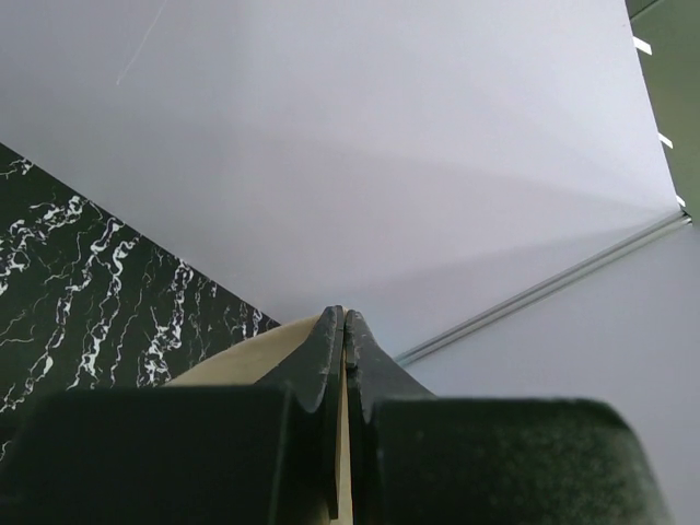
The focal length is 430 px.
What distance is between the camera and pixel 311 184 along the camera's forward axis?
0.82 m

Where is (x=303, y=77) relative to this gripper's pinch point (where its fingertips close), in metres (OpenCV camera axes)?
(-0.075, -0.322, 0.528)

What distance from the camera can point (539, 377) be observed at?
1008 mm

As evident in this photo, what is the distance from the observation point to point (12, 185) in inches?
26.88

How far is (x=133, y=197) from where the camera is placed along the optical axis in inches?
31.73

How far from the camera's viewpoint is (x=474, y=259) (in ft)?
3.31

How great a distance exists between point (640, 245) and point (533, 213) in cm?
31.6

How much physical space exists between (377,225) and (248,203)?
270mm

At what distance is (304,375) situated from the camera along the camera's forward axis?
8.7 cm

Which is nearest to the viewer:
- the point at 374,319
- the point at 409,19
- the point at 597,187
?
the point at 409,19

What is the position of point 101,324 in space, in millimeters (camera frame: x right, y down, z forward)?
(-407, 94, 686)

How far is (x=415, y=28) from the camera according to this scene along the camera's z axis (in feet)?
2.12

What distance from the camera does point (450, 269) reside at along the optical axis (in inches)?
40.31

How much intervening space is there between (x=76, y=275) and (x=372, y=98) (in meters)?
0.57

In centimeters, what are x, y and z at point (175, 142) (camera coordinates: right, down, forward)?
(-30.5, -21.5, 73.5)

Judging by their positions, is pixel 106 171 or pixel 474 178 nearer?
pixel 106 171

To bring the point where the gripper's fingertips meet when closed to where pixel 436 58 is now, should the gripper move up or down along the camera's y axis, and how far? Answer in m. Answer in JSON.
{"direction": "up", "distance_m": 0.352}

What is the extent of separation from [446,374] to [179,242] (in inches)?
29.63

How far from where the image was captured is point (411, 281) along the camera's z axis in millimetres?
1039

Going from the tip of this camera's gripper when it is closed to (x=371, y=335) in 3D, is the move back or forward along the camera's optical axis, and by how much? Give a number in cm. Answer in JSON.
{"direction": "back", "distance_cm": 3.3}

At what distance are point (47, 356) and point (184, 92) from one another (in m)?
0.44

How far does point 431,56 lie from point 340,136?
0.20 m

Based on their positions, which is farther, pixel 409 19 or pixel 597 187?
pixel 597 187

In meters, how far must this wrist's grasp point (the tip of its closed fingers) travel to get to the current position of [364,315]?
0.97

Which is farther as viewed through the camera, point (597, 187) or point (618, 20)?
point (597, 187)

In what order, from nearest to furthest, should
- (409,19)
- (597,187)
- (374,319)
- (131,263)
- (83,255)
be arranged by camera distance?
(409,19), (83,255), (131,263), (597,187), (374,319)

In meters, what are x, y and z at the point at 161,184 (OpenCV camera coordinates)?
(-0.354, -0.153, 0.790)
